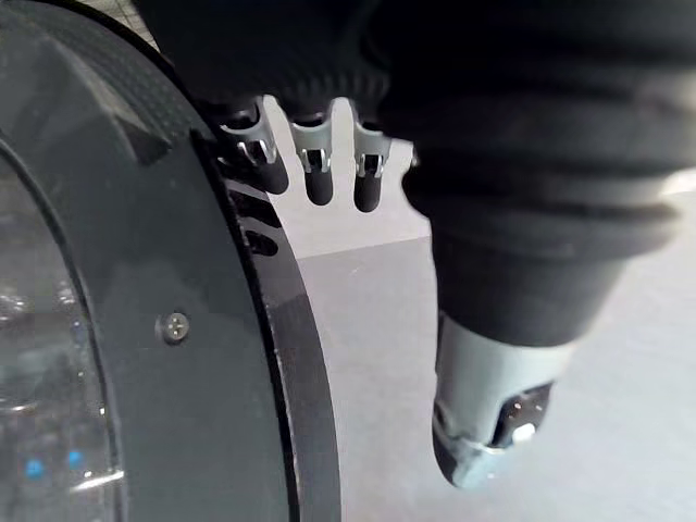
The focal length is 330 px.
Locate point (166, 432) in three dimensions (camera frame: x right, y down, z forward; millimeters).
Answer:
(-38, 32, 67)

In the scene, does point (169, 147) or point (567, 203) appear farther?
point (169, 147)

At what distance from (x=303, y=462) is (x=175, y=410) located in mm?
29

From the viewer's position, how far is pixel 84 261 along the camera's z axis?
66mm

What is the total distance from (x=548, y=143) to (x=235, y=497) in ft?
0.263

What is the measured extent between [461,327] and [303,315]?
3.9cm

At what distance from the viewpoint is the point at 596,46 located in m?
0.035

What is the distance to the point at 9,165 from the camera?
0.069m

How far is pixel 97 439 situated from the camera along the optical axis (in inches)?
2.60

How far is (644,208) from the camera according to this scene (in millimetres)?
44

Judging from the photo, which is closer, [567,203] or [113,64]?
[567,203]

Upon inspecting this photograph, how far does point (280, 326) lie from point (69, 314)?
4.6 centimetres

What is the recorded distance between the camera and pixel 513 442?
0.076 metres

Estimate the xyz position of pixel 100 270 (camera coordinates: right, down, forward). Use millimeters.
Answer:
(-50, 0, 64)

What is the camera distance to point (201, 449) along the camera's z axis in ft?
0.216

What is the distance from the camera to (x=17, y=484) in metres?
0.068

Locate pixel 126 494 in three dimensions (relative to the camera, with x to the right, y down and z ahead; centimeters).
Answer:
(-4.4, 4.2, 6.3)

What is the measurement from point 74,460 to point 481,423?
83 mm

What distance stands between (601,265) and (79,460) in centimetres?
10.0

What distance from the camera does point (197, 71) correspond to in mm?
62

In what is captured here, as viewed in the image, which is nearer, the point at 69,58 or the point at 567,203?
the point at 567,203
